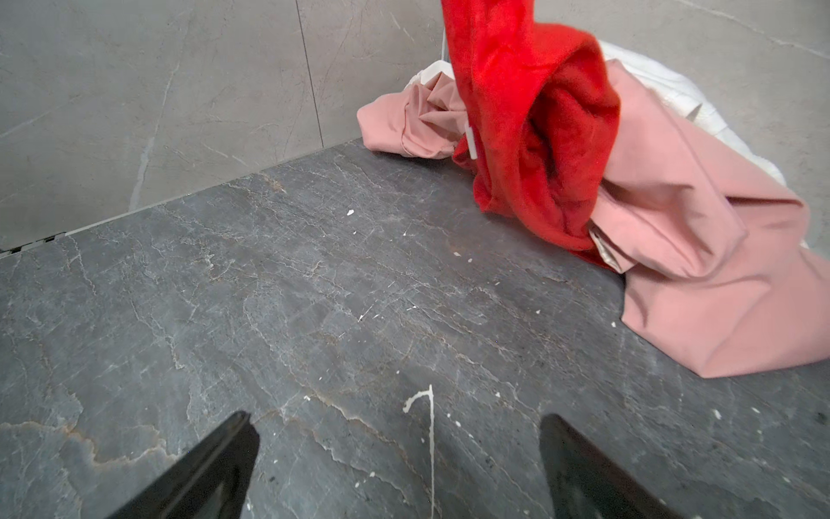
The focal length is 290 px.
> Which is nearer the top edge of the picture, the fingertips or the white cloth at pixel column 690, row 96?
the white cloth at pixel column 690, row 96
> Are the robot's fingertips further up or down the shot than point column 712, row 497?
up
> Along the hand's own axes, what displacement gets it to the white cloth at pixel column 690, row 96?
right 8.5 inches, then up 3.6 inches, then forward 6.8 inches
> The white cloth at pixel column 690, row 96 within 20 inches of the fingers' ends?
yes
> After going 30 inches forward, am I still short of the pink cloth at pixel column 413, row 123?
no
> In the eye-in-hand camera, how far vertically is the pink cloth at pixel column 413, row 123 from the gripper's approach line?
up 2.6 inches
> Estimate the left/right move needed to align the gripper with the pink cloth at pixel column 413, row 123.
right 1.0 inches
